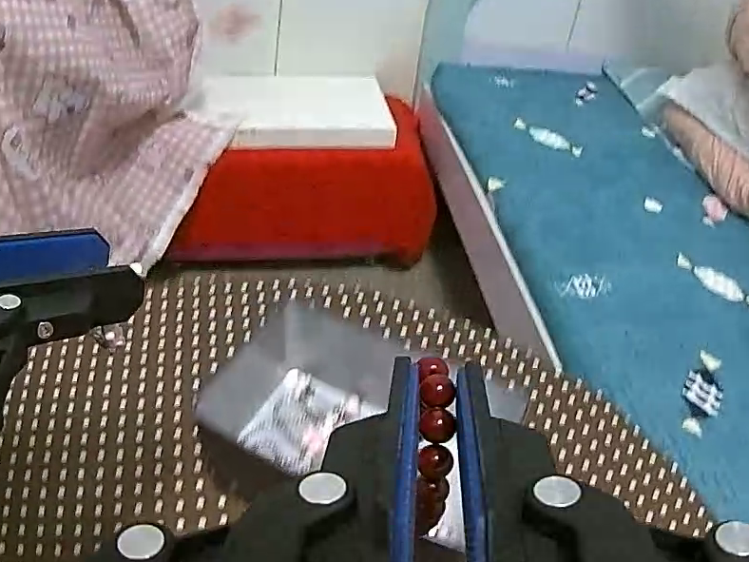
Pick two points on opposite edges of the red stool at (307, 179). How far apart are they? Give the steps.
Real size ≈ 51.3 cm
Endpoints: (207, 178), (433, 182)
Apparent size = √((433 − 207)² + (182 − 178)²) = 226 px
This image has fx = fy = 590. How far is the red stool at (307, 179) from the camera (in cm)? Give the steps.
Depth = focal length × real size / apparent size = 590 × 51.3 / 226 = 133.9 cm
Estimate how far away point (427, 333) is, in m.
0.406
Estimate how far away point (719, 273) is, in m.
1.000
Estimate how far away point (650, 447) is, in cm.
34.7
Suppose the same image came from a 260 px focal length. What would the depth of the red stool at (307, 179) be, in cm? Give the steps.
Depth = focal length × real size / apparent size = 260 × 51.3 / 226 = 59.0 cm
